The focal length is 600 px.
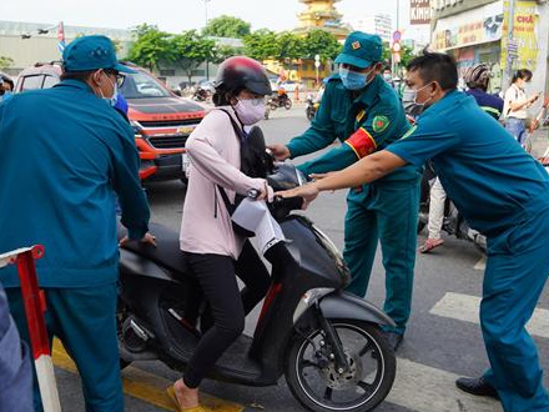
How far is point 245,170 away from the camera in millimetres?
2931

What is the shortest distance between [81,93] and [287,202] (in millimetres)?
1067

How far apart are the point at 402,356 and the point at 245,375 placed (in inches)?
49.1

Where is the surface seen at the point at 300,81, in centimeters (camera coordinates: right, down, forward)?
(308, -1498, 7197)

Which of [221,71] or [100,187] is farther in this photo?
[221,71]

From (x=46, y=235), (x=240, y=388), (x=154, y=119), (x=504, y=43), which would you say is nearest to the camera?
(x=46, y=235)

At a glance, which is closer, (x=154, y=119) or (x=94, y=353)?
(x=94, y=353)

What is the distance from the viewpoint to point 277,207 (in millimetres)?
2887

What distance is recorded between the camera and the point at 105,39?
252cm

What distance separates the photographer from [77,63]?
2.38 metres

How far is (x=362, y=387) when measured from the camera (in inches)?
123

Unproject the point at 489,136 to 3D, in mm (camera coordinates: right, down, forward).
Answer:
(1015, -327, 2814)

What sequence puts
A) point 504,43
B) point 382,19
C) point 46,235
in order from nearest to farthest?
1. point 46,235
2. point 504,43
3. point 382,19

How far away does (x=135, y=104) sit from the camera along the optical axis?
893cm

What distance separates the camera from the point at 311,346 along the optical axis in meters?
3.13

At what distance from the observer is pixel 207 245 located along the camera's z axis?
9.42 feet

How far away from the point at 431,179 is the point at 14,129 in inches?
197

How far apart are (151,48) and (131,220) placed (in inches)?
2385

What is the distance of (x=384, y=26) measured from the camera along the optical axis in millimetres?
45472

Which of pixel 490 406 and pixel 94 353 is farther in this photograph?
pixel 490 406

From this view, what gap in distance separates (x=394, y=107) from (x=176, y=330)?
186 cm

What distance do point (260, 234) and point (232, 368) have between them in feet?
2.53

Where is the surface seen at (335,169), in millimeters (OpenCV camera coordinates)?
(363, -221, 3580)
